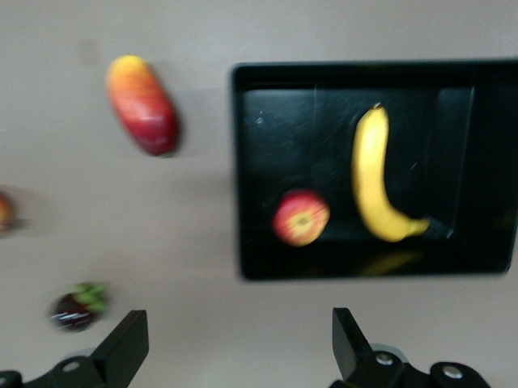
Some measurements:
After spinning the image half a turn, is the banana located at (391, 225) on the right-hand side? no
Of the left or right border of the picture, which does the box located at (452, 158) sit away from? left
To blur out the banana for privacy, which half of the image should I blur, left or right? right
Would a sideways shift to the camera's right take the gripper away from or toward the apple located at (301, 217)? toward
